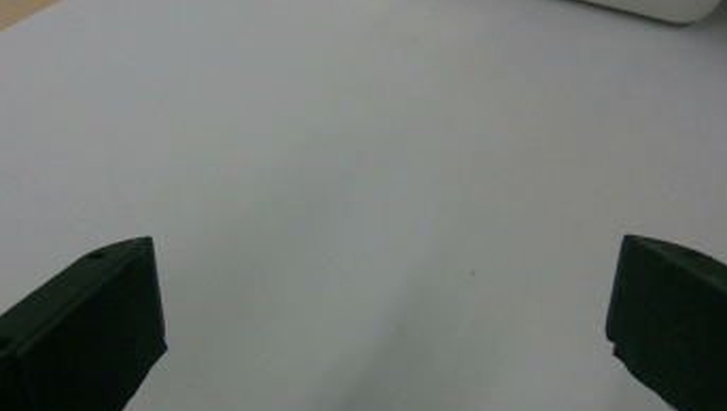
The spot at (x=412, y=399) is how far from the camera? Approx. 16.3 centimeters.
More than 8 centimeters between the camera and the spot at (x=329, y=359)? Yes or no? Yes.
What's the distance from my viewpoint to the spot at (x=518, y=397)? Approx. 16.4 centimeters.
